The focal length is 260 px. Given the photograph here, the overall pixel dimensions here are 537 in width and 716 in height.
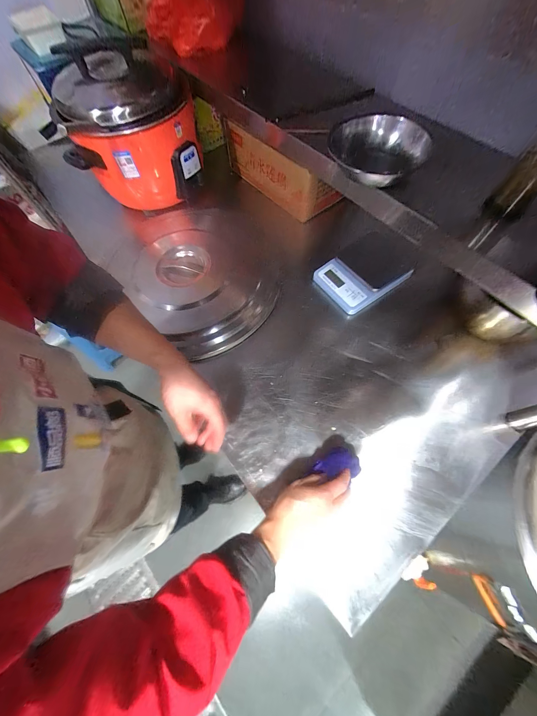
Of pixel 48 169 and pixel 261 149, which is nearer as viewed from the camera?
pixel 261 149

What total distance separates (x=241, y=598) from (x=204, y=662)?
0.210ft

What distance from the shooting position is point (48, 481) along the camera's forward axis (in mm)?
227

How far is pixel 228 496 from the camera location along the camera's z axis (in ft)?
3.963

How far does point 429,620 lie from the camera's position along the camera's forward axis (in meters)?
1.084

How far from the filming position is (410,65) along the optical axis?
528 mm

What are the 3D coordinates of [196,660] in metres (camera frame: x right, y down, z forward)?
(-0.070, 0.296, 0.258)

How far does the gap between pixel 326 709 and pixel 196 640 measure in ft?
3.988

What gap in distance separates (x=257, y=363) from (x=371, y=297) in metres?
0.333

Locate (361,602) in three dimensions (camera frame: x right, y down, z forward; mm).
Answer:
(161, 421, 454)

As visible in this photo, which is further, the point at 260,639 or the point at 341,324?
the point at 260,639

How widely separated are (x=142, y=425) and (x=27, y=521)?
0.328 metres

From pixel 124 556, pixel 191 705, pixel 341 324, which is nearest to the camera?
pixel 191 705

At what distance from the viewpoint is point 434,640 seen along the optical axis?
1.039 m

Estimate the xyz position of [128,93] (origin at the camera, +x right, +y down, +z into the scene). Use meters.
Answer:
(-0.360, -0.681, 0.677)

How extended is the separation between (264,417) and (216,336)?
23.3cm

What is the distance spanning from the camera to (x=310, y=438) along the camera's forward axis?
0.554 metres

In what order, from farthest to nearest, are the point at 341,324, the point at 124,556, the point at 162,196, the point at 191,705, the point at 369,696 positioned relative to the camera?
1. the point at 369,696
2. the point at 162,196
3. the point at 341,324
4. the point at 124,556
5. the point at 191,705

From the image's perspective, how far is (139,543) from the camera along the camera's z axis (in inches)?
20.59

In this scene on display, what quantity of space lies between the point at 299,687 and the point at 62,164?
88.23 inches

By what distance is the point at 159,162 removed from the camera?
75.7 centimetres

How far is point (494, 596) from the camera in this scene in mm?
562

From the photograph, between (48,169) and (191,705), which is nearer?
(191,705)
